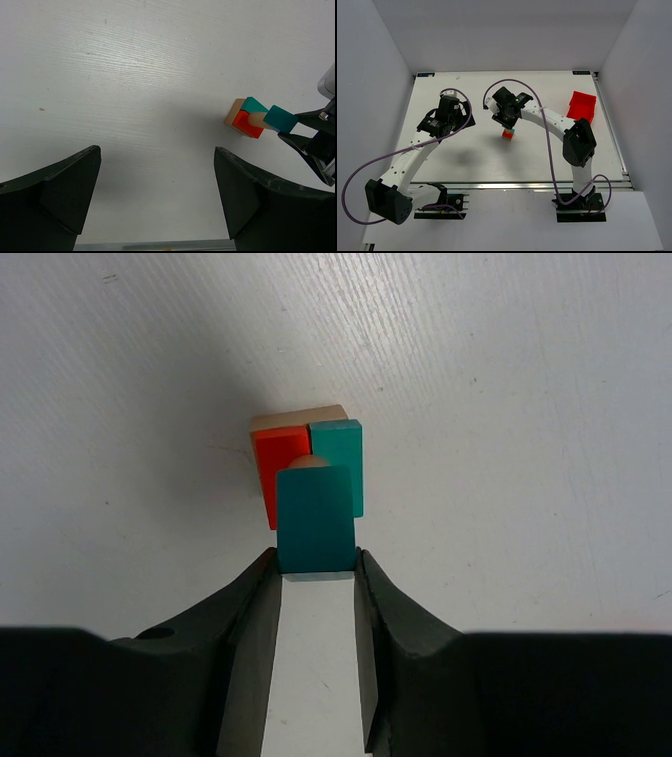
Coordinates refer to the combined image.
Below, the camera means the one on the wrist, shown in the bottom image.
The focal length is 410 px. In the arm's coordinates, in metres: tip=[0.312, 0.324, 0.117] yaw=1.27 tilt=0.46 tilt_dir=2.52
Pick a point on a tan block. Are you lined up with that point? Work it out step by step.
Tan block: at (300, 415)
Going straight down, the gripper lands at: (318, 556)
Gap right in the picture ≈ 0.001 m
Gap up in the picture ≈ 0.032 m
Picture right, in the arm's axes = (cos(yaw), sin(yaw)) = (cos(1.27), sin(1.27)) = (0.296, 0.955)
Picture up, in the arm's axes = (-sin(yaw), cos(yaw)) = (-0.955, 0.296)
Move = gap right × picture right + gap up × picture up = 0.001 × (0.296, 0.955) + 0.032 × (-0.955, 0.296) = (-0.030, 0.010) m
New position = tip + move = (0.312, 0.324) + (-0.030, 0.010) = (0.282, 0.334) m
Distance to move = √((-0.030)² + 0.010²) = 0.032 m
Lined up (within 0.02 m)? 0.032 ≥ 0.02, so no
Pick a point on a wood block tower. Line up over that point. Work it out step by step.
Wood block tower: at (300, 442)
Going straight down, the gripper lands at: (318, 556)
Gap right in the picture ≈ -0.001 m
Gap up in the picture ≈ 0.025 m
Picture right, in the arm's axes = (cos(yaw), sin(yaw)) = (cos(1.27), sin(1.27)) = (0.296, 0.955)
Picture up, in the arm's axes = (-sin(yaw), cos(yaw)) = (-0.955, 0.296)
Move = gap right × picture right + gap up × picture up = -0.001 × (0.296, 0.955) + 0.025 × (-0.955, 0.296) = (-0.024, 0.006) m
New position = tip + move = (0.312, 0.324) + (-0.024, 0.006) = (0.288, 0.330) m
Distance to move = √((-0.024)² + 0.006²) = 0.025 m
Lined up before moving (within 0.02 m)? 0.025 ≥ 0.02, so no
